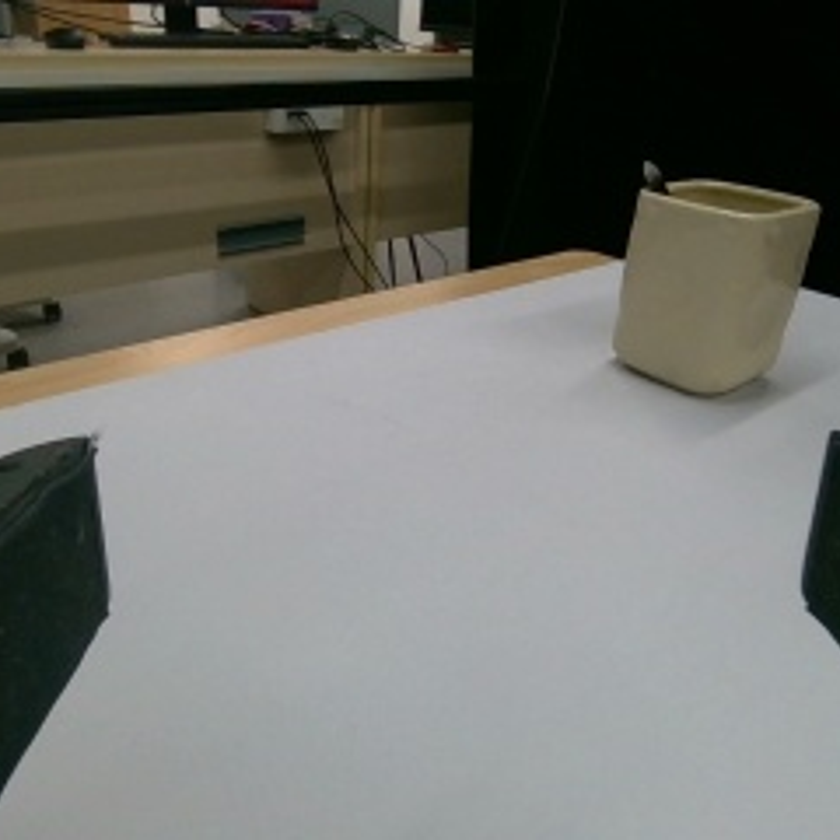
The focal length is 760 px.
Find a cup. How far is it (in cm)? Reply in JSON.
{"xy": [712, 292], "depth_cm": 41.4}
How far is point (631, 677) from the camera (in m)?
0.253
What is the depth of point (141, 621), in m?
0.270
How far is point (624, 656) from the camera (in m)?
0.262
